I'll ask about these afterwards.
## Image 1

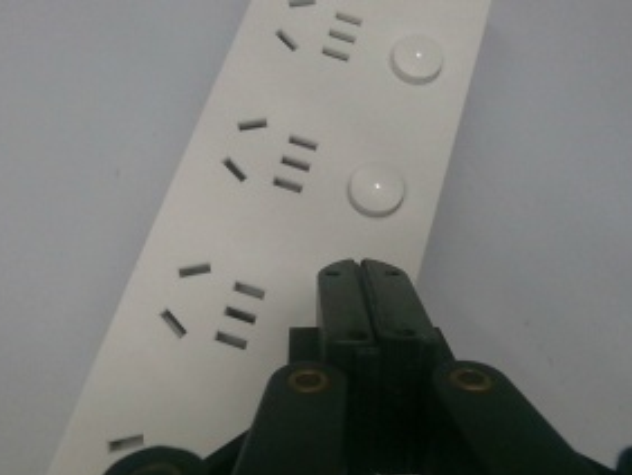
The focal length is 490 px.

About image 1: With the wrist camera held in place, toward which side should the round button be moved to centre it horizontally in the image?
left

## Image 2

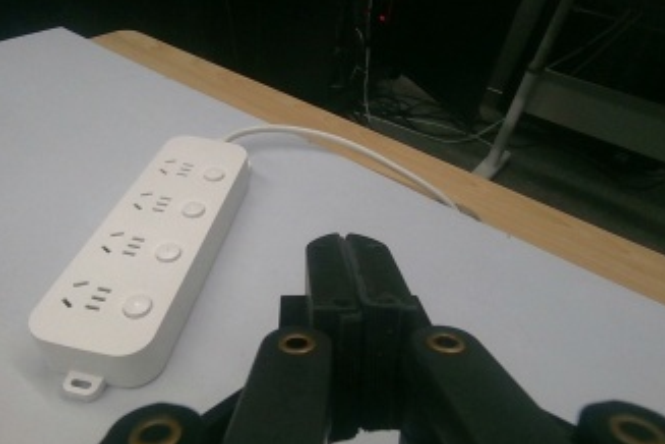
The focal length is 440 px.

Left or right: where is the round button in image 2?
left

